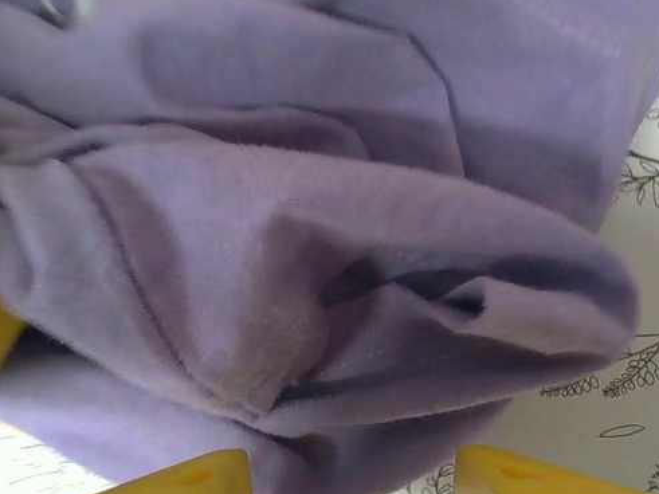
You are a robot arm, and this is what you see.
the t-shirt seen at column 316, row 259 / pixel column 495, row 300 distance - 36 millimeters.
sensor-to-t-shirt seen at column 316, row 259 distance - 104 millimeters.
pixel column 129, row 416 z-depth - 123 millimeters.
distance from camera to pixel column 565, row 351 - 109 millimeters.
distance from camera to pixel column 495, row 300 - 98 millimeters.
